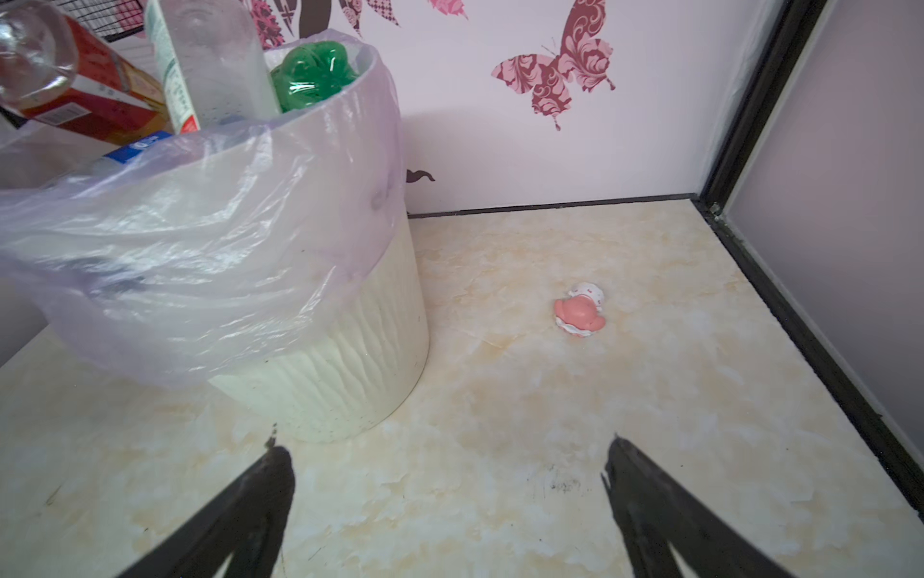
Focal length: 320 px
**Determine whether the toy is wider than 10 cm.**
No.

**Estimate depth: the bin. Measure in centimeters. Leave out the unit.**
28.4

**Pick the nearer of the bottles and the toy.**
bottles

